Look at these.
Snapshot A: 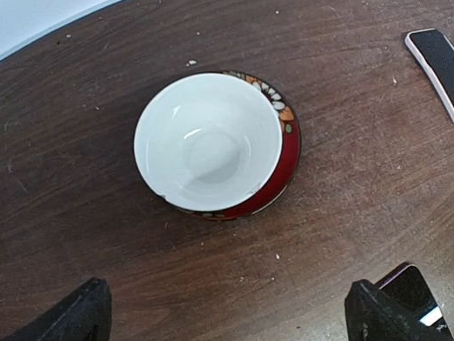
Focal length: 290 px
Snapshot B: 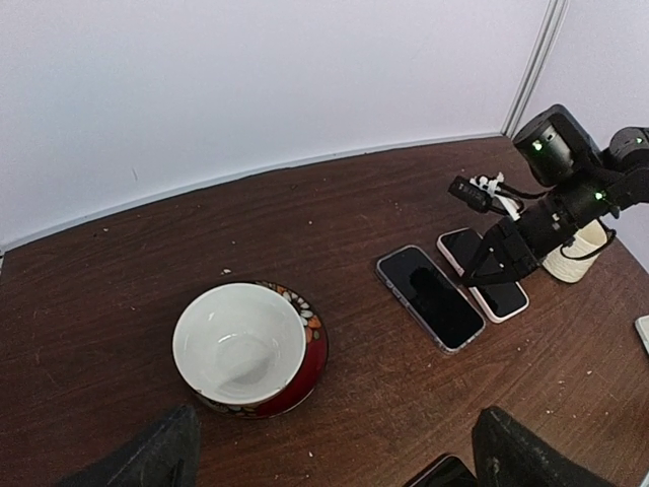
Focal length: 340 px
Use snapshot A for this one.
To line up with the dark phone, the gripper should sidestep right.
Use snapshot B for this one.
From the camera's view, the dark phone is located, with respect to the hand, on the right.
